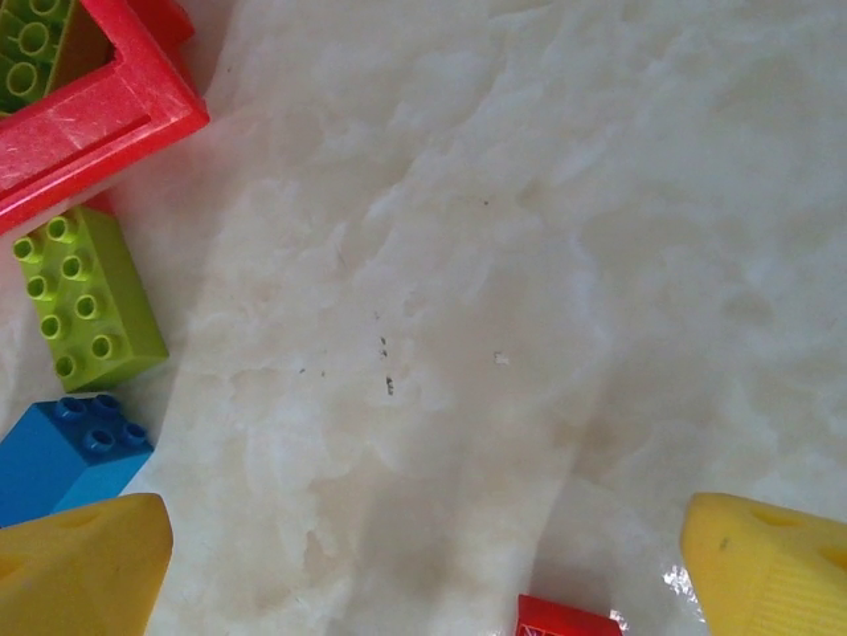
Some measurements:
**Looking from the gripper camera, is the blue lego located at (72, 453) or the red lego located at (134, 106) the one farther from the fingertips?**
red lego

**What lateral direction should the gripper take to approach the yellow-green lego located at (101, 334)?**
left

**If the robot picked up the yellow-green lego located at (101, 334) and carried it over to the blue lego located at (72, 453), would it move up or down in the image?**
down

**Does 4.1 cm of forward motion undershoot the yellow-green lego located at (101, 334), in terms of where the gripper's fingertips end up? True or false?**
True.

